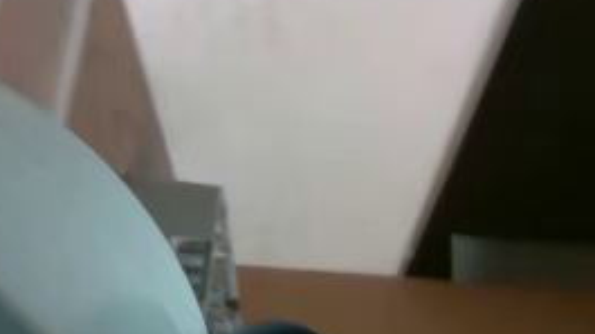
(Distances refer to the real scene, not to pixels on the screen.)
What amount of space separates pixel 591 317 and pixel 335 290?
489mm

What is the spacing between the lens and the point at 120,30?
67.1 cm

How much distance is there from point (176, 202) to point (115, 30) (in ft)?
0.597

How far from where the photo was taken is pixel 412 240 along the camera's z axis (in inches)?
46.71

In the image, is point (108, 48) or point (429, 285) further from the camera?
point (429, 285)

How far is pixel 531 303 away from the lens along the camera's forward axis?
1446 mm

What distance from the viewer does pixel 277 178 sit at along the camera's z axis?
3.275 ft

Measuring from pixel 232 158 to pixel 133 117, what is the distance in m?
0.221

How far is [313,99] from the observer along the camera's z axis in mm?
825

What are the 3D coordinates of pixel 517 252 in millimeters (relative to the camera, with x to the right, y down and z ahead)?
(596, 235, 2108)

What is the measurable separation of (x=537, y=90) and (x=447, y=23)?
1400 mm

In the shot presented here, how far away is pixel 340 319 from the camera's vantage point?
1365 mm

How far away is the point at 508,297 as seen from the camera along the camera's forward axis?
1446mm

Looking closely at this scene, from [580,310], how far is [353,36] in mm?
962

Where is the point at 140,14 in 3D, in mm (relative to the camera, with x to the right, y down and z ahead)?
(-154, -148, 693)

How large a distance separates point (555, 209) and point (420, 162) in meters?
1.227

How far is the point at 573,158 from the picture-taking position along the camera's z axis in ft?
6.679

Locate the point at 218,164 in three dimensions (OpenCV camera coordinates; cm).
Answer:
(-10.8, -0.3, 96.9)

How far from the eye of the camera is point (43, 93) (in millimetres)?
247
